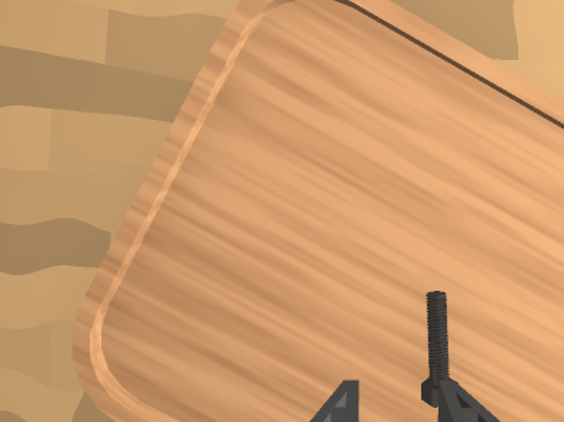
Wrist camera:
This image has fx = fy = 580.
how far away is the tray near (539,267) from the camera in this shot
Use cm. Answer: ~21.3 cm
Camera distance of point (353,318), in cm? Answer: ~22.8 cm
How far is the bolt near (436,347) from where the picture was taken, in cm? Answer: ~21.3 cm
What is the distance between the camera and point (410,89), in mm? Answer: ~214 mm
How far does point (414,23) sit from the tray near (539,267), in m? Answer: ~0.103 m
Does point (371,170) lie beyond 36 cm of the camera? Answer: No
